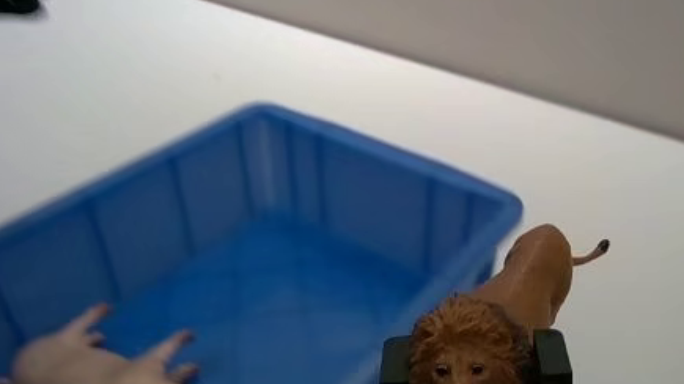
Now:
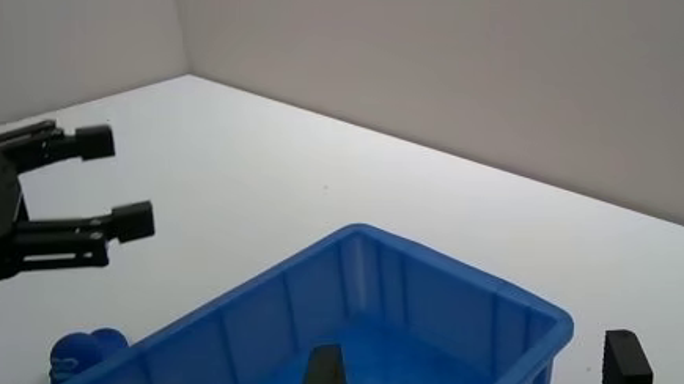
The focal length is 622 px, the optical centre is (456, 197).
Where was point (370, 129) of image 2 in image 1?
[264, 18]
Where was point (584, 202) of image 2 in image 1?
[508, 95]
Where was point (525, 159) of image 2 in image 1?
[444, 50]
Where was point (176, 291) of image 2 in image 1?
[33, 193]
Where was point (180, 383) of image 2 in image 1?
[41, 291]
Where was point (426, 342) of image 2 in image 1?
[347, 239]
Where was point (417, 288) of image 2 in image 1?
[336, 177]
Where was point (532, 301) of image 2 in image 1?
[474, 184]
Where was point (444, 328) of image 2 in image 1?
[368, 221]
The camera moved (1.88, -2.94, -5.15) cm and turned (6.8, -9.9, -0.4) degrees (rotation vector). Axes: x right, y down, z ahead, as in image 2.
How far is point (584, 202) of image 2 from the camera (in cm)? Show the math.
In image 1: (508, 95)
Lens distortion: small
Without the rotation = (508, 95) rotated by (-6.8, 9.9, 0.4) degrees = (618, 169)
Disparity in x = 618 - 584 = 34 px
Pixels from centre = 618 - 456 = 162 px
Depth = (focal length * move right - pixels from centre * move ahead) / disparity = (622 * 1.88 - 162 * (-5.15)) / 34 = (1169.36 - (-834.3)) / 34 = 2003.66 / 34 = 58.9 cm
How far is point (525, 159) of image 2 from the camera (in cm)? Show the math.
In image 1: (444, 50)
Lens distortion: small
Without the rotation = (444, 50) rotated by (-6.8, 9.9, 0.4) degrees = (552, 125)
Disparity in y = 125 - 159 = -34 px
Pixels from centre = 125 - 197 = -72 px
Depth = (focal length * move down - pixels from centre * move ahead) / disparity = (622 * (-2.94) - (-72) * (-5.15)) / (-34) = (-1828.68 - 370.8) / (-34) = -2199.48 / (-34) = 64.7 cm
